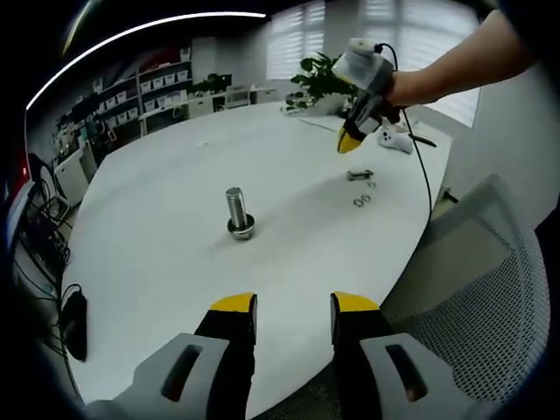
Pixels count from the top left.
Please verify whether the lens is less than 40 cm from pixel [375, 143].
No
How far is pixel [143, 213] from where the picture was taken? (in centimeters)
I'd estimate 27 cm.
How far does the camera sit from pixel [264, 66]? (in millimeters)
3193 mm from the camera.
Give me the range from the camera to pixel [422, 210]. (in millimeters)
Roughly 298 mm from the viewpoint.
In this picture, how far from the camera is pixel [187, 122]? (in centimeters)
I'd estimate 81 cm.
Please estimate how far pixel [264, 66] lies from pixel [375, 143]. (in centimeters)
412 cm or so.
